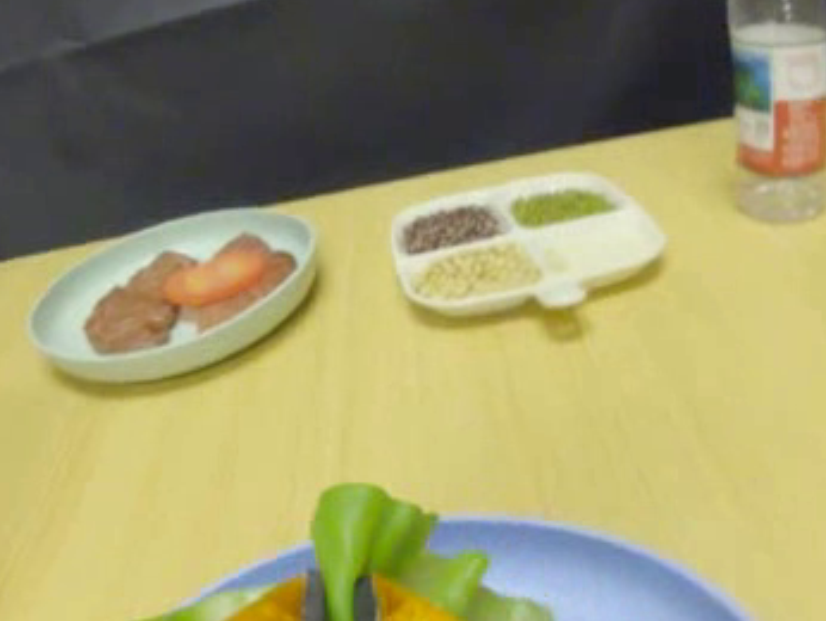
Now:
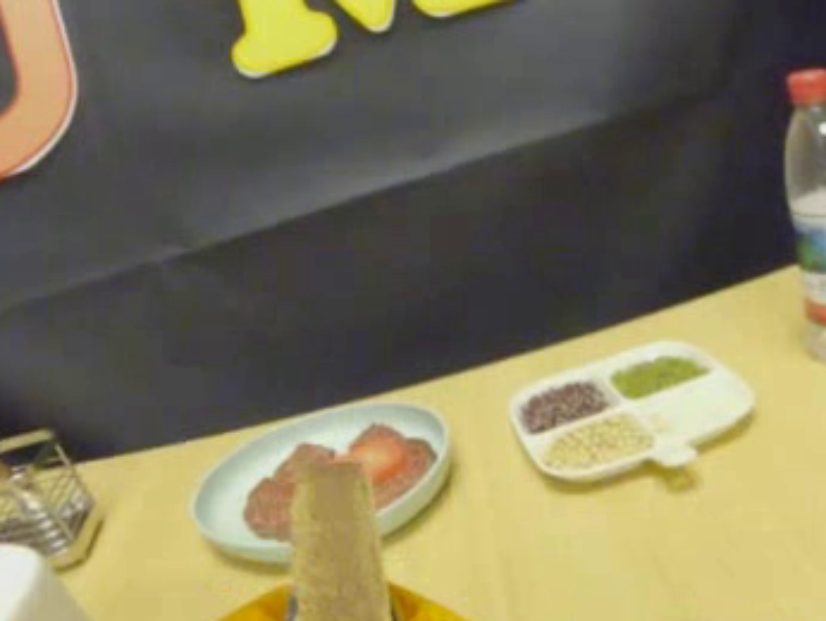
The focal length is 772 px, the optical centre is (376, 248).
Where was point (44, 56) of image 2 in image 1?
out of view
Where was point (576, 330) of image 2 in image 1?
[485, 156]
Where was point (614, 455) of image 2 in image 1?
[494, 287]
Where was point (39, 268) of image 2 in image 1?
out of view
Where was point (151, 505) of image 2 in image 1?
[1, 317]
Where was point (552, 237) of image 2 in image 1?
[471, 60]
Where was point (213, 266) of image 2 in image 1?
[104, 69]
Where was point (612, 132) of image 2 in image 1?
out of view
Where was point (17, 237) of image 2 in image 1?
out of view
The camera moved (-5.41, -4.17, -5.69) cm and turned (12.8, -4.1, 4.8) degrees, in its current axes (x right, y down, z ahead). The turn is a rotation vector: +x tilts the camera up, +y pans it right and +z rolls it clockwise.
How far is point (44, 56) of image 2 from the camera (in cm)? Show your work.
In image 1: out of view, so can't triangulate
Estimated depth ~ 79.7 cm
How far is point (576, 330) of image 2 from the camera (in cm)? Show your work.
In image 1: (485, 156)
Lens distortion: too large to triangulate
Estimated depth ~ 84.4 cm
